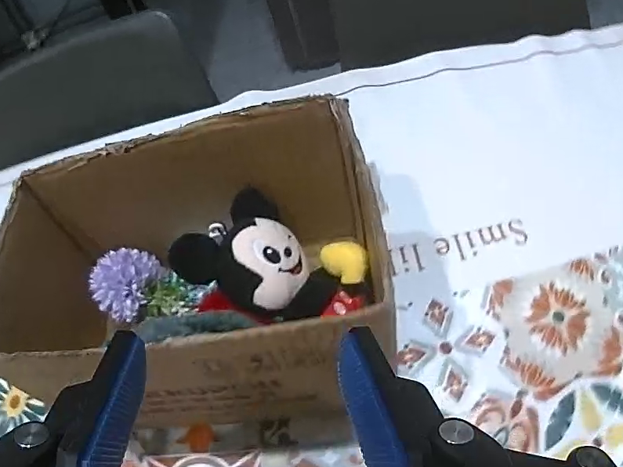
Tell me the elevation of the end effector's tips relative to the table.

21.4 centimetres

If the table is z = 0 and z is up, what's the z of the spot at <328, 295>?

5.7 centimetres

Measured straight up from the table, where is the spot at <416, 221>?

0.0 centimetres

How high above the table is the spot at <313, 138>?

12.1 centimetres

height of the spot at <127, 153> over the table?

14.5 centimetres

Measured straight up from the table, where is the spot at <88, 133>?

0.0 centimetres

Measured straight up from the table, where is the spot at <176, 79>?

3.6 centimetres

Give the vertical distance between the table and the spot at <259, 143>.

12.6 centimetres

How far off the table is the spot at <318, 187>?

7.4 centimetres

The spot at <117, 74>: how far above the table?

6.0 centimetres

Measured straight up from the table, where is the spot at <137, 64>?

6.4 centimetres

